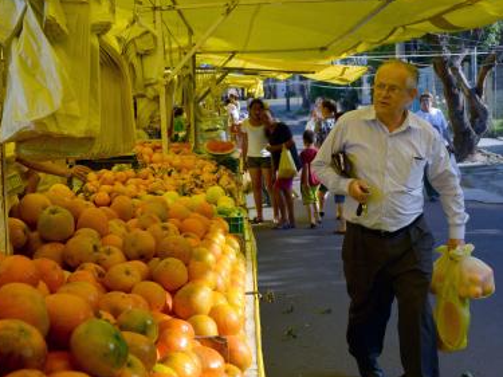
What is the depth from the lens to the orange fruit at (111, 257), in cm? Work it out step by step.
Opposite edges: (96, 259), (126, 259)
Physical span parallel to the image plane ≈ 10.7 cm
Span in the image = 126 - 96 = 30 px
Focal length ≈ 650 px
Depth = focal length · physical span / span in the image = 650 · 10.7 / 30 = 231.8 cm
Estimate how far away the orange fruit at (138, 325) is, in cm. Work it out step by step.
Opposite edges: (116, 318), (158, 333)
Physical span parallel to the image plane ≈ 12.7 cm
Span in the image = √((158 - 116)² + (333 - 318)²) = 45 px
Depth = focal length · physical span / span in the image = 650 · 12.7 / 45 = 183.4 cm
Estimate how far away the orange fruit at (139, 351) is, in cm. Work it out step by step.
Opposite edges: (122, 331), (156, 362)
Physical span parallel to the image plane ≈ 12.0 cm
Span in the image = √((156 - 122)² + (362 - 331)²) = 46 px
Depth = focal length · physical span / span in the image = 650 · 12.0 / 46 = 169.6 cm
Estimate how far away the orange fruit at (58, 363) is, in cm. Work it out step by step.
Opposite edges: (43, 366), (73, 366)
Physical span parallel to the image plane ≈ 6.9 cm
Span in the image = 73 - 43 = 30 px
Depth = focal length · physical span / span in the image = 650 · 6.9 / 30 = 149.5 cm
